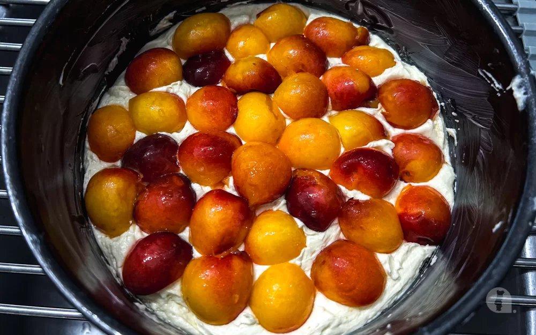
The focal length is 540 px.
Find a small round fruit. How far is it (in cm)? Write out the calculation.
Pixel: (348, 274)
Edge pixels: (314, 259), (383, 290)
Apparent size = √((383 − 314)² + (290 − 259)²) = 76 px
Real size ≈ 4.3 cm
Distance = focal length × real size / apparent size = 540 × 4.3 / 76 = 30.6 cm
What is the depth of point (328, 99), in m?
0.352
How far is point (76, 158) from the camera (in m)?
0.349
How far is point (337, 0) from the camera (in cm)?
38.4
